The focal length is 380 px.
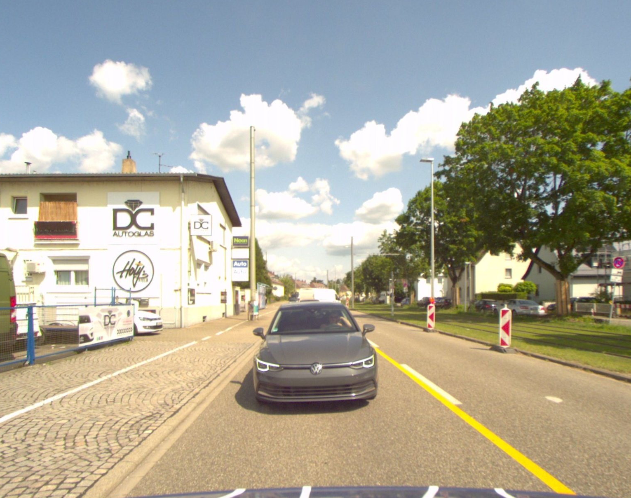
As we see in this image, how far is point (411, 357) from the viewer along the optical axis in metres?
9.58

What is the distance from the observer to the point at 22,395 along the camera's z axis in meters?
5.82

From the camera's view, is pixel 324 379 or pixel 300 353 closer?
pixel 324 379

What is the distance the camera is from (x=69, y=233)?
1773 cm

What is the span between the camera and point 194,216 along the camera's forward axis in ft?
62.8

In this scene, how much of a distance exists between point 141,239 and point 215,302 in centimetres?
655

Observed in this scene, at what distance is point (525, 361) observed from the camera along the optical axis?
30.8 feet

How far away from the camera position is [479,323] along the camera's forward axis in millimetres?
22679

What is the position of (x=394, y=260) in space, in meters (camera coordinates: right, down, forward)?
(12.40, 2.15, 59.55)

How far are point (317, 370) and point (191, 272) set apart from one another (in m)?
14.7

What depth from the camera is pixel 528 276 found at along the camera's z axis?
50217mm

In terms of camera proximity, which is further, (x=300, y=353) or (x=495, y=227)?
(x=495, y=227)

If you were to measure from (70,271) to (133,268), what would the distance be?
316 centimetres

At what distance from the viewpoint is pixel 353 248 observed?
53.2 metres

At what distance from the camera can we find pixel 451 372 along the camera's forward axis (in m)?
7.68

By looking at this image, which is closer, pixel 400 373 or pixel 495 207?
pixel 400 373

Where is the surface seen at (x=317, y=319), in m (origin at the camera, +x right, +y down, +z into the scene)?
(0.04, 1.23, 6.38)

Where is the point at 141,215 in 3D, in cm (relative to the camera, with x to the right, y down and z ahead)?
(-828, -152, 1803)

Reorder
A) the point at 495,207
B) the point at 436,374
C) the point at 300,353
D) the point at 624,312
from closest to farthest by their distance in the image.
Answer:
the point at 300,353 → the point at 436,374 → the point at 495,207 → the point at 624,312

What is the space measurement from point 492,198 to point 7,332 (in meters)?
23.5

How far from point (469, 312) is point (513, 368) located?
25354 millimetres

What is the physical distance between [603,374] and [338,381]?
623 centimetres

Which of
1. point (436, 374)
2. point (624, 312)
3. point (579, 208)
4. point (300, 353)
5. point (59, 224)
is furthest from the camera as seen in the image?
point (624, 312)
